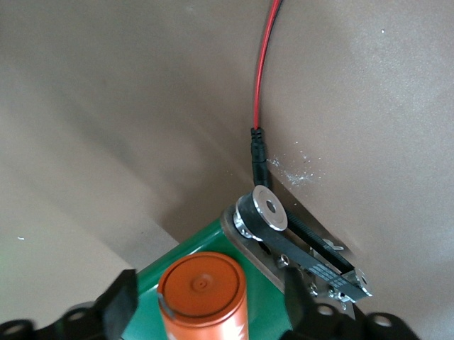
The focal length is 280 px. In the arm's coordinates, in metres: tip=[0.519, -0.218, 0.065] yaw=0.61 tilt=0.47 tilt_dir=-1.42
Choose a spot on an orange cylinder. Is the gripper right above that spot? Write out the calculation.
Orange cylinder: at (204, 292)
Going straight down, the gripper lands at: (212, 276)
Offset right in the image ~ -0.001 m
Offset up in the image ~ 0.002 m
Image right, in the arm's axes = (cos(yaw), sin(yaw)) = (cos(0.61), sin(0.61)) = (0.820, 0.573)
Image up, in the arm's axes = (-sin(yaw), cos(yaw)) = (-0.573, 0.820)
Move = offset right * image right + offset up * image up = -0.001 * (0.820, 0.573) + 0.002 * (-0.573, 0.820) = (-0.002, 0.001) m
Target = tip + move = (0.519, -0.218) + (-0.002, 0.001) = (0.517, -0.217) m
Distance to move = sqrt((-0.002)**2 + 0.001**2) = 0.002 m
Lined up (within 0.02 m)? 0.002 < 0.02, so yes
